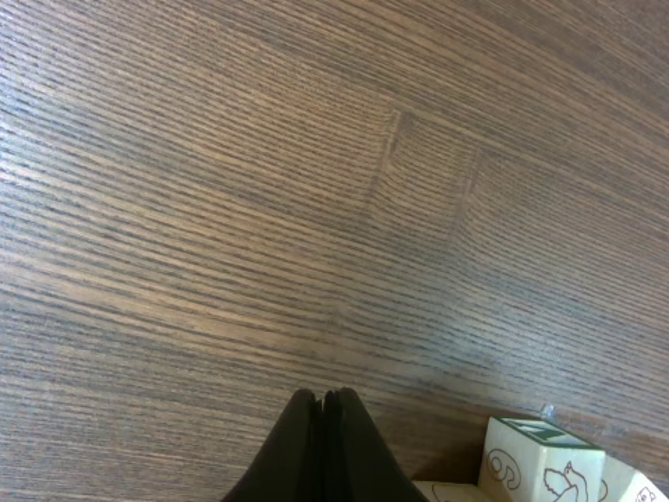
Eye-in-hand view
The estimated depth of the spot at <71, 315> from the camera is 132 millimeters.
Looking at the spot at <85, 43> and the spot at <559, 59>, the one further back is the spot at <559, 59>.
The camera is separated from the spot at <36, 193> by 129 millimeters.
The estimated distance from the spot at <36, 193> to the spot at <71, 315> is 37 millimeters.
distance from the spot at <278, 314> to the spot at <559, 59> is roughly 156 millimeters
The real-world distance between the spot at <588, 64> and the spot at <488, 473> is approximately 174 millimeters.
